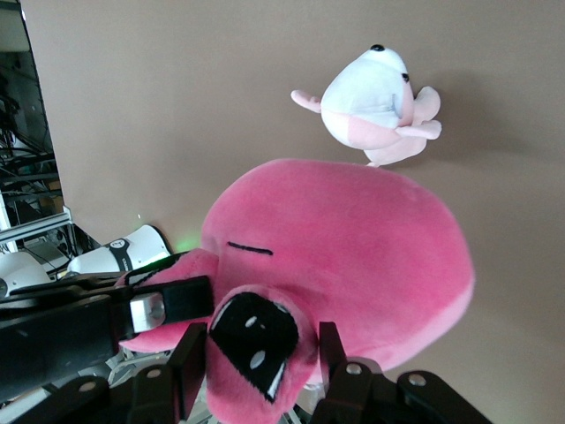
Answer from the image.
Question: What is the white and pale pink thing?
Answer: A small plush toy

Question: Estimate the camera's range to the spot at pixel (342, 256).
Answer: About 6.2in.

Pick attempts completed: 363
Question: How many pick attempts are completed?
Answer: 363 pick attempts are completed.

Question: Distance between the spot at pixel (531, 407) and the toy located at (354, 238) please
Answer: About 22.6in.

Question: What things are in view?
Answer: Two plush toys, a black gripper, white and black equipment, a beige surface

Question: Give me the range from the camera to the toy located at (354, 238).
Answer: About 6.2in.

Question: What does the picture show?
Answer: A black gripper is at a big pink plush toy, with a smaller white and pale pink plush lying on a plain beige surface nearby.

